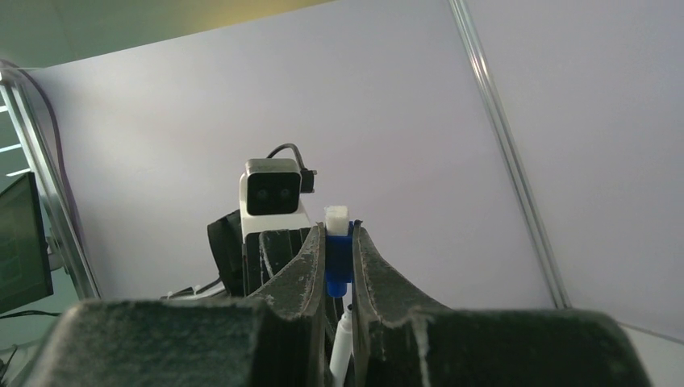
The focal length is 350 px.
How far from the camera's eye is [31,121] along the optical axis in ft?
2.160

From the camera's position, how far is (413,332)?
0.032m

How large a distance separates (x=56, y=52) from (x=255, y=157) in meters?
0.830

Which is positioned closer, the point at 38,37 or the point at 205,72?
the point at 205,72

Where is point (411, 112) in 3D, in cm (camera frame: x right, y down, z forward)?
(16.8, -20.5, 87.5)

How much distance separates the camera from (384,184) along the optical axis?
2.793 feet

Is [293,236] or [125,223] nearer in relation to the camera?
[293,236]

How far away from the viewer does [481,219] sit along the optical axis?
903 millimetres

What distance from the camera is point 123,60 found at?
2.404 ft

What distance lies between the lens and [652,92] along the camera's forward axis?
585 mm

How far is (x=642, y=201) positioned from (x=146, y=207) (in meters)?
0.984

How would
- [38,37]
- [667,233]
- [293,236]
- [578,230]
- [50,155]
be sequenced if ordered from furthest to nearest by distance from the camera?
[38,37] → [578,230] → [50,155] → [667,233] → [293,236]

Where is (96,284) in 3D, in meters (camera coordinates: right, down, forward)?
(-0.500, 0.182, 0.692)

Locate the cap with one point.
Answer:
(338,256)

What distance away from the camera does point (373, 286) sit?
0.277 ft

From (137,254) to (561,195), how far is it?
963 millimetres

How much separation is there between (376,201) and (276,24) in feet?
1.576

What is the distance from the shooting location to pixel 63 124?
2.299 ft
